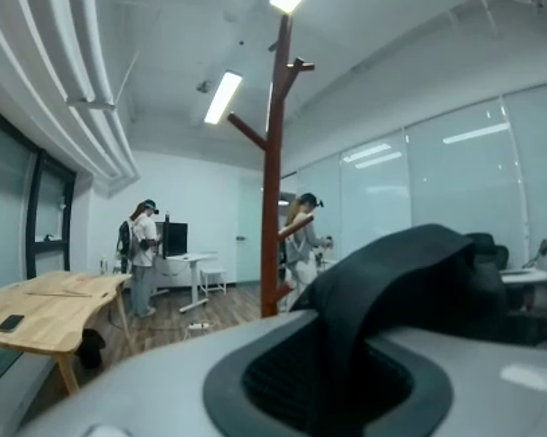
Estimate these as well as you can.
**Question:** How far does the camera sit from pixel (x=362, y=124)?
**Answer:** Roughly 2.71 metres.

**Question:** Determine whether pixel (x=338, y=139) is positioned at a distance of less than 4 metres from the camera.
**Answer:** Yes.

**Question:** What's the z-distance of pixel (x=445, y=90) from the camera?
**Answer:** Roughly 1.57 metres.

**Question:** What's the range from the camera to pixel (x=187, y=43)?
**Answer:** Roughly 2.18 metres.

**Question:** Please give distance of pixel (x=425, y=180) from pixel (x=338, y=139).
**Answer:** Roughly 1.73 metres.

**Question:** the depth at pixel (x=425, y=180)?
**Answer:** Roughly 1.85 metres.

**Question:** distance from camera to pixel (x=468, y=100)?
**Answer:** Roughly 1.35 metres.

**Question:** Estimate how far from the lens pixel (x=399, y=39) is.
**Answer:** Roughly 1.89 metres.

